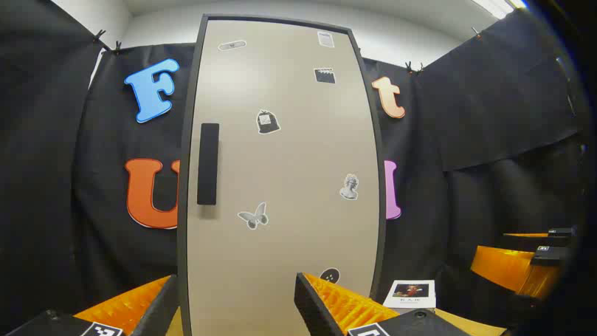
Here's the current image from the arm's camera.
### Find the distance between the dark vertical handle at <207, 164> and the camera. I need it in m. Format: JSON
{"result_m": 0.367}

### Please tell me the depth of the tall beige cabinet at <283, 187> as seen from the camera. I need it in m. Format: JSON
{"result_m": 0.407}

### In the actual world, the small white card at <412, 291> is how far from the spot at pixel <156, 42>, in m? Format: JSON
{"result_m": 2.179}

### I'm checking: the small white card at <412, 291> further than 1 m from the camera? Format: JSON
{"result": false}

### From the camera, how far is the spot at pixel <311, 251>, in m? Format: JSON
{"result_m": 0.400}

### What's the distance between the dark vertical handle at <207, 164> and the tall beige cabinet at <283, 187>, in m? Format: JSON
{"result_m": 0.136}

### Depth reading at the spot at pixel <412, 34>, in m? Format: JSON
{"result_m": 1.616}

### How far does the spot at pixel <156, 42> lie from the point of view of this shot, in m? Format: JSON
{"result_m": 1.299}

